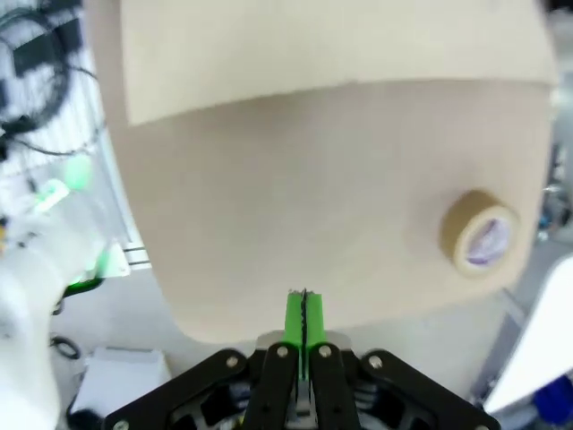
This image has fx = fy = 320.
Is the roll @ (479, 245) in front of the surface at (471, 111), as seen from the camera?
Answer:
no
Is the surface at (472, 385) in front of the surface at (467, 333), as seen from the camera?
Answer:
no
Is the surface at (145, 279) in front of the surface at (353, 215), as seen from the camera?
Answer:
no
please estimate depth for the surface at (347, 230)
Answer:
0.405 metres
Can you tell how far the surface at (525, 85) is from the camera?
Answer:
0.327 metres
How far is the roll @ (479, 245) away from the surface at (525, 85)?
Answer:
0.245 metres
